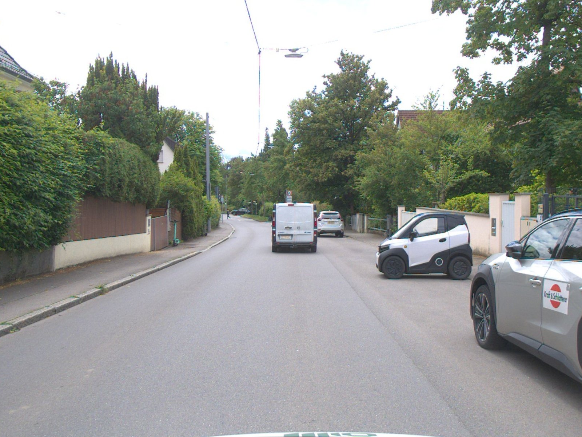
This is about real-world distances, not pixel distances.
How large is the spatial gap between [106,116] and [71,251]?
20.6ft

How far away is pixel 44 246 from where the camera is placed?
13.2 m

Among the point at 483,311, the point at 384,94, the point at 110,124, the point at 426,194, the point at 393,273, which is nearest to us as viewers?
the point at 483,311

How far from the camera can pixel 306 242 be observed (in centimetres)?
2287

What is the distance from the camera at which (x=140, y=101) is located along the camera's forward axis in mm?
20562

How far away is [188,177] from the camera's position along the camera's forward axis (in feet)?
95.6

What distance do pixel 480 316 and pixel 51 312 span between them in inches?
255

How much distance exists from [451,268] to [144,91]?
13.8m

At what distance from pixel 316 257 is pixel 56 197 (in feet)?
34.8

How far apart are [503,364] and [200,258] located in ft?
55.1

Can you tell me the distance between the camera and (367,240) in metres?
33.1

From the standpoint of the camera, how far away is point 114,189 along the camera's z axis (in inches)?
660

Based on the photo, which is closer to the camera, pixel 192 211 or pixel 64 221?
pixel 64 221

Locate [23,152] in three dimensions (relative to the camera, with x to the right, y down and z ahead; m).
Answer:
(-4.91, -1.16, 10.87)

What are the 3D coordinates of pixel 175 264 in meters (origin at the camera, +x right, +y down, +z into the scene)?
(-3.70, 1.42, 18.85)

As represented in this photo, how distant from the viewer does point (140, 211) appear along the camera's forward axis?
22.1 meters

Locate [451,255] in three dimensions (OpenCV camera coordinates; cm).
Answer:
(388, 85, 1415)

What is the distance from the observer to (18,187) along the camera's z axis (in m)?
10.8

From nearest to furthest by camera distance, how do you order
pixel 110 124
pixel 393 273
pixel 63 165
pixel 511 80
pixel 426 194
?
pixel 63 165, pixel 393 273, pixel 511 80, pixel 110 124, pixel 426 194

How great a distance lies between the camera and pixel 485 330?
7.05 metres

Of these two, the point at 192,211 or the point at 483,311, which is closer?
the point at 483,311

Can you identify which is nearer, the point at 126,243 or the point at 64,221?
the point at 64,221

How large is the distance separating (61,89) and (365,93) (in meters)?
32.5
